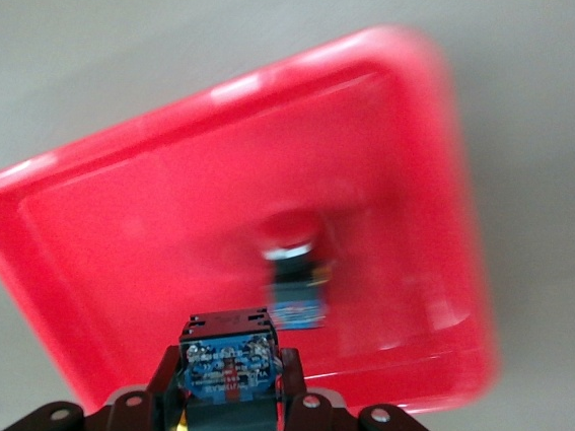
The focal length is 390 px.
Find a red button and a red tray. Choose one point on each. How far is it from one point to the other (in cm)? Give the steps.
Red button: pixel (292, 272), depth ≈ 29.7 cm
Red tray: pixel (132, 236), depth ≈ 30.6 cm
Gap in the image plane ≈ 12.7 cm
Depth gap = 30.6 − 29.7 = 0.9 cm
Straight-line distance = √(gap in the image plane² + depth gap²) = √(12.7² + 0.9²) = 12.7 cm
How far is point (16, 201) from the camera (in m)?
0.302
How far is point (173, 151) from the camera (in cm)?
27.1
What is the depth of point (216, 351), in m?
0.139
